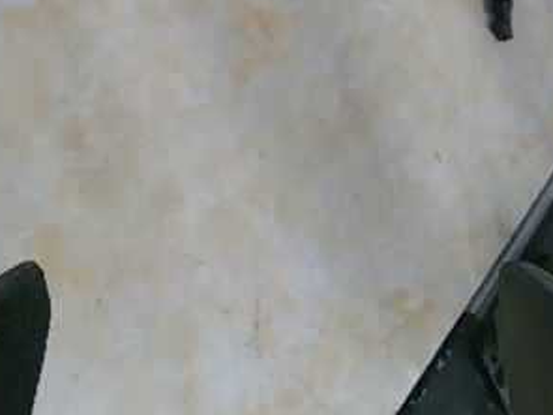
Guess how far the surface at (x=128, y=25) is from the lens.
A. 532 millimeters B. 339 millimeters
B
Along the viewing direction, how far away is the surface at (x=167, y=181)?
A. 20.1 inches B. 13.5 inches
B
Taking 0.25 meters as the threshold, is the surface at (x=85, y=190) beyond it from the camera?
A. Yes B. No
A
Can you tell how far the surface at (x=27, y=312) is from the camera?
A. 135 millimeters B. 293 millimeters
A
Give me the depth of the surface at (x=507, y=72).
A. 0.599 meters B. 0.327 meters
A
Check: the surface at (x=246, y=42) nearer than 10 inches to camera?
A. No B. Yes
A
